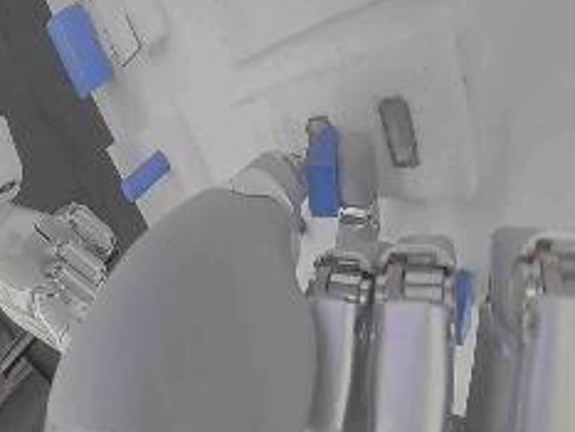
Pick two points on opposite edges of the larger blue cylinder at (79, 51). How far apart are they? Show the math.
Real span ~ 6.2 cm
Opposite edges: (59, 10), (98, 87)
Span in the image = sqrt((98 - 59)**2 + (87 - 10)**2) = 86 px
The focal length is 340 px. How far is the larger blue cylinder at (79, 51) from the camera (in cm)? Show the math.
Depth = focal length * real span / span in the image = 340 * 6.2 / 86 = 24.5 cm
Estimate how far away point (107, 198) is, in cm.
53.5
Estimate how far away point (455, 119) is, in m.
0.111
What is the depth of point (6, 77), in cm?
64.5
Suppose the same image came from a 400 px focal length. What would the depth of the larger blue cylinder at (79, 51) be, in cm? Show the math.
Depth = focal length * real span / span in the image = 400 * 6.2 / 86 = 28.8 cm
